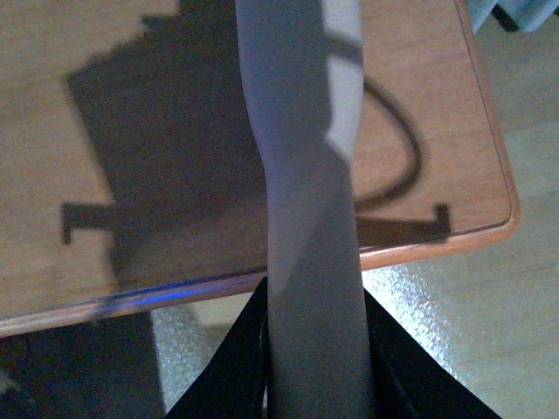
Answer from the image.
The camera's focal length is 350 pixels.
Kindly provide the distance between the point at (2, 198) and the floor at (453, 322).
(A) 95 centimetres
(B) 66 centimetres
(B)

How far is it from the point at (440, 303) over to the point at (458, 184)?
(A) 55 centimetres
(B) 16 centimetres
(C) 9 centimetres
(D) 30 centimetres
(A)

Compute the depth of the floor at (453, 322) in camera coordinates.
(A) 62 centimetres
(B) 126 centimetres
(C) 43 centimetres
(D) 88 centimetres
(A)

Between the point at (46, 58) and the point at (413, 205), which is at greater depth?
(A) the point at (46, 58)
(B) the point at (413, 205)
(A)

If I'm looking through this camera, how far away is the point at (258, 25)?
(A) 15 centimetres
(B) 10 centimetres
(B)

